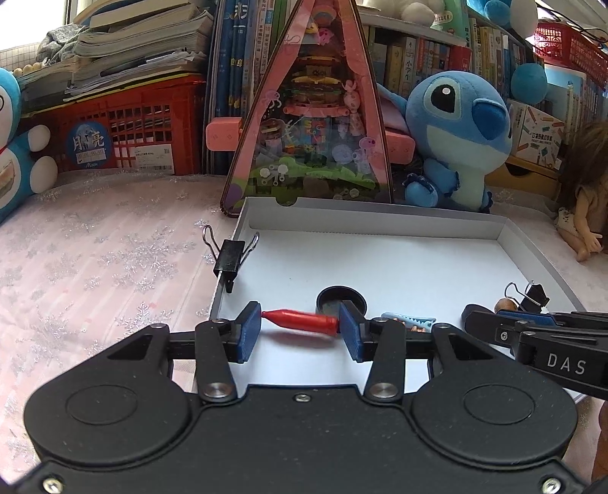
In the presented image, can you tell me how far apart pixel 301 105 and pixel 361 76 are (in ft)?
0.21

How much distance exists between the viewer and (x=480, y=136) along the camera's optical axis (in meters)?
0.24

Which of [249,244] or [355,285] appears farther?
[249,244]

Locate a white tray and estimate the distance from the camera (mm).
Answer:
(380,258), 245 mm

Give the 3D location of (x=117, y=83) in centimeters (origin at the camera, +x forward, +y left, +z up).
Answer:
(25.5, 22.9, 19.3)

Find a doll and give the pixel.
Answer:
(585, 212)

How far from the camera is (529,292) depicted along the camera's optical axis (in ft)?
0.59

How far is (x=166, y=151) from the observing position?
0.34 meters

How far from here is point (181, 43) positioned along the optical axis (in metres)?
0.25

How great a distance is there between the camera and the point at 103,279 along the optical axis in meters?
0.19

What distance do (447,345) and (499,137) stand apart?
27.4 centimetres

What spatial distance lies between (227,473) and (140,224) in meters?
0.27

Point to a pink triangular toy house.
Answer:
[307,133]

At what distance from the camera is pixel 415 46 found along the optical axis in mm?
312

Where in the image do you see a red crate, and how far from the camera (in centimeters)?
(125, 125), 31.2 centimeters

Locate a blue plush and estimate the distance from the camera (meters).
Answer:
(456, 133), 0.246 meters

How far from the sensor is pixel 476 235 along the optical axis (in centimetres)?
28.2

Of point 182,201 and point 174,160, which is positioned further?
point 174,160

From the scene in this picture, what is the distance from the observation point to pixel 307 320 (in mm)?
163

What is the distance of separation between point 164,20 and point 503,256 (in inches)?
19.00

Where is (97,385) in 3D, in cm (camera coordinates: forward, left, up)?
(5.0, 5.2, -3.7)

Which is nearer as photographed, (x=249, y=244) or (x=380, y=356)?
(x=380, y=356)
